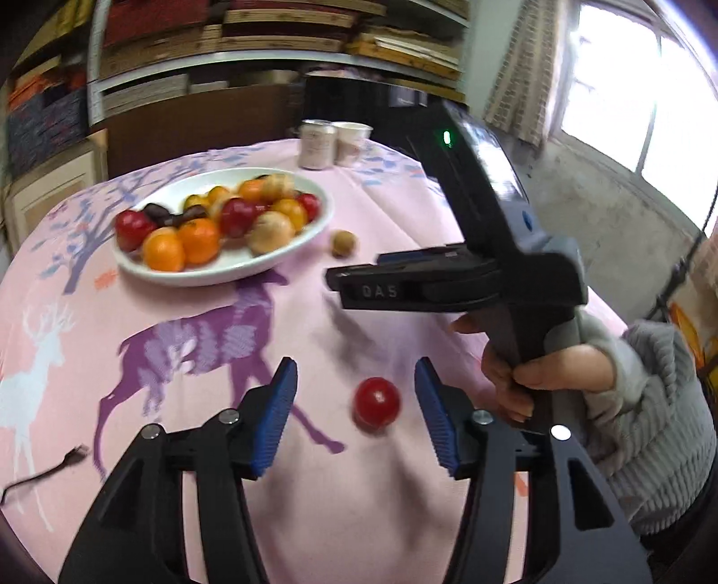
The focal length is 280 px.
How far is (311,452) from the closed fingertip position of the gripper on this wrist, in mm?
64

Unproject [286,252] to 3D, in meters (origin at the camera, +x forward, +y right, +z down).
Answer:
(0.218, -0.056, -0.036)

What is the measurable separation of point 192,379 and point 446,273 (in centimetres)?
17.3

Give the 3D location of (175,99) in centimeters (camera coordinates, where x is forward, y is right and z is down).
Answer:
(70.5, -71.2, -78.1)

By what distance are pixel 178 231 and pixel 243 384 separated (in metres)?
0.156

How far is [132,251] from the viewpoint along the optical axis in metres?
0.212

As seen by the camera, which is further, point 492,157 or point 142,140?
point 142,140

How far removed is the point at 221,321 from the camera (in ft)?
0.659

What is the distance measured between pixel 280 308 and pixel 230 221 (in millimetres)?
97

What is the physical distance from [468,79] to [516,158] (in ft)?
1.941

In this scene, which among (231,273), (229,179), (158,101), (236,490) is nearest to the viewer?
(236,490)

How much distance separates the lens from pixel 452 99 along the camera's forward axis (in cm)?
118.5

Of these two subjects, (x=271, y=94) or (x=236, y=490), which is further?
(x=271, y=94)

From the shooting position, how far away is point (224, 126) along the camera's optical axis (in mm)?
887

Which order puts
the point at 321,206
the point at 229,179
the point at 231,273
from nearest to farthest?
the point at 231,273, the point at 321,206, the point at 229,179

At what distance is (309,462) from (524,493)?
0.141 meters

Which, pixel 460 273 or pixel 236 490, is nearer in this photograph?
pixel 236 490

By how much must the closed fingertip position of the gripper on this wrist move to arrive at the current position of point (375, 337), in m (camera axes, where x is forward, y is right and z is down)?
(0.081, 0.016, -0.003)

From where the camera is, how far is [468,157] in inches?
4.01

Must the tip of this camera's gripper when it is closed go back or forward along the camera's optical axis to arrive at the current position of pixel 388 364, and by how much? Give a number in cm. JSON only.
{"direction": "forward", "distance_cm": 6.5}

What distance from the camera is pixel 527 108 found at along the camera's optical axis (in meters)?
0.919

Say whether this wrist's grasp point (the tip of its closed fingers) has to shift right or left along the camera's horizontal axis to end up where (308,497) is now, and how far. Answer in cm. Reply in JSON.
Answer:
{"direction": "left", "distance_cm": 2.6}

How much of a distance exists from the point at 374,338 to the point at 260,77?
1.279m

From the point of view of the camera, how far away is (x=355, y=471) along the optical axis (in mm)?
137

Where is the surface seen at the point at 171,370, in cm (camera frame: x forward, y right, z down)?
(16.2, -13.3, 5.4)

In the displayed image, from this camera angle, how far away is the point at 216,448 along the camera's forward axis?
6.3cm

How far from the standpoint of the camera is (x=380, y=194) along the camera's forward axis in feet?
1.321
